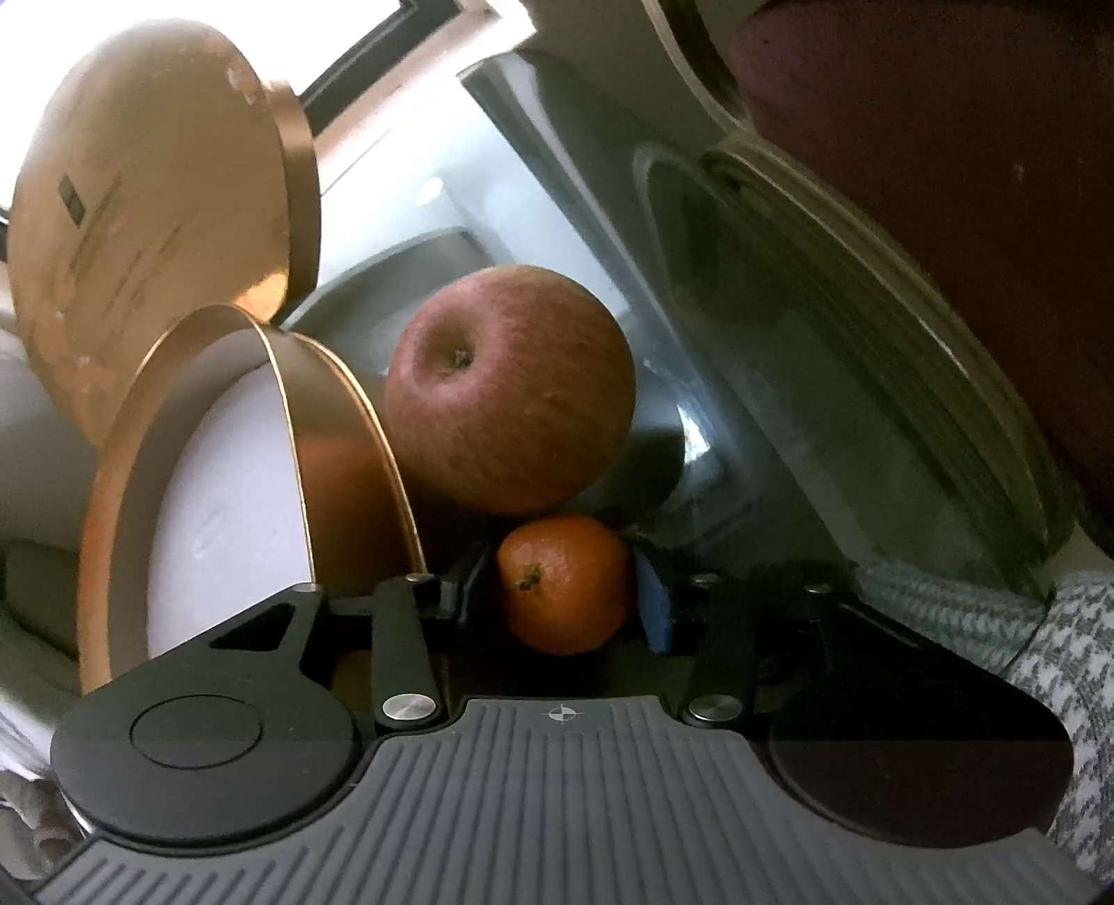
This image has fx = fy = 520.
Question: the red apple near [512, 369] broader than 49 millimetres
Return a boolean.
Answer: True

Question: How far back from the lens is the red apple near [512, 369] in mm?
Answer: 127 millimetres.

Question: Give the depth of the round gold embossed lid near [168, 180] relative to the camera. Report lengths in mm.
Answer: 218 millimetres.

